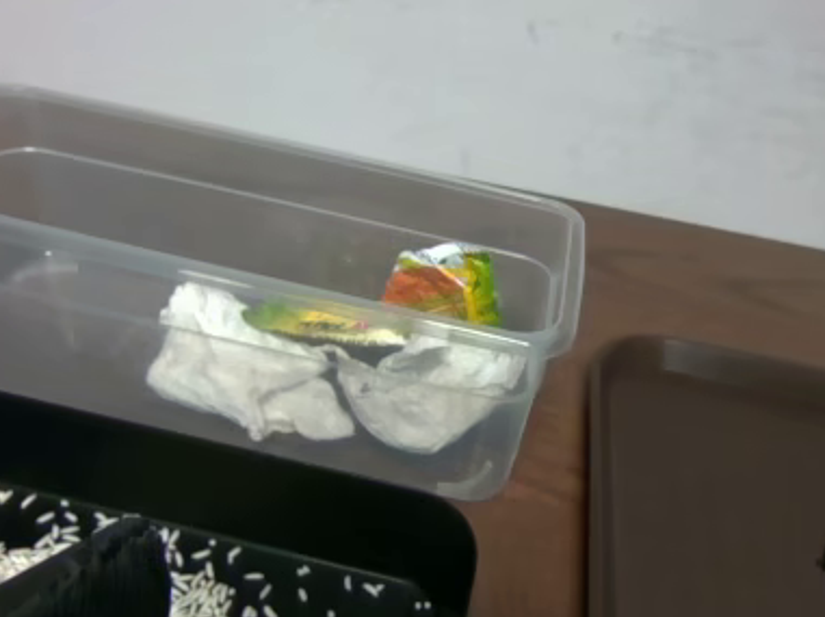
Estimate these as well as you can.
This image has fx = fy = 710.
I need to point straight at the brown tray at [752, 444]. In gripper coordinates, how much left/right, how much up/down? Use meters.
right by 0.139 m; down by 0.162 m
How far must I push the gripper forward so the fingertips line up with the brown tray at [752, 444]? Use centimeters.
about 23.6 cm
